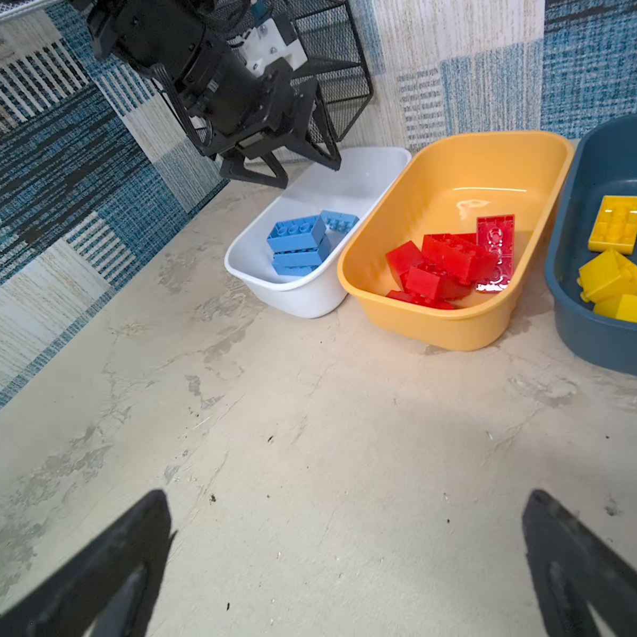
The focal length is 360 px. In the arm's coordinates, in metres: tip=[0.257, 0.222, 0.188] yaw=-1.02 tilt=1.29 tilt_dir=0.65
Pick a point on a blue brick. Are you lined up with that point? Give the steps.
Blue brick: at (301, 257)
Spot straight below the gripper: (444, 625)
Gap right in the picture ≈ -0.094 m
Gap up in the picture ≈ 0.316 m
Picture right, in the arm's axes = (cos(yaw), sin(yaw)) = (cos(-1.02), sin(-1.02)) = (0.523, -0.852)
Picture up, in the arm's axes = (-sin(yaw), cos(yaw)) = (0.852, 0.523)
Move = gap right × picture right + gap up × picture up = -0.094 × (0.523, -0.852) + 0.316 × (0.852, 0.523) = (0.220, 0.245) m
New position = tip + move = (0.257, 0.222) + (0.220, 0.245) = (0.477, 0.467) m
Length of the move = √(0.220² + 0.245²) = 0.329 m
Lined up (within 0.02 m)? 0.329 ≥ 0.02, so no
